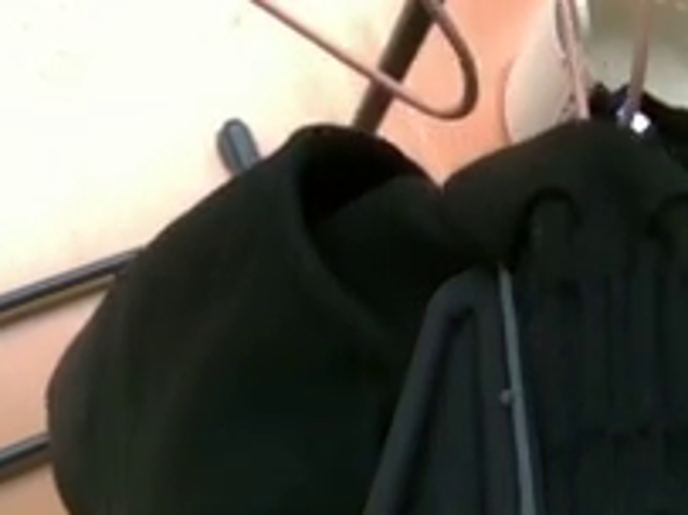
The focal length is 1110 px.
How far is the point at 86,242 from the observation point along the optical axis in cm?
129.3

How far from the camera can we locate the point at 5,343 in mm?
1244

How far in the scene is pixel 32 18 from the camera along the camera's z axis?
4.476ft

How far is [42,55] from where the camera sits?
1.35m

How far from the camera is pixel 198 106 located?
4.494 ft

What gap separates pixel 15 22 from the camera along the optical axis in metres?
1.36

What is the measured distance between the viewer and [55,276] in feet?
4.13
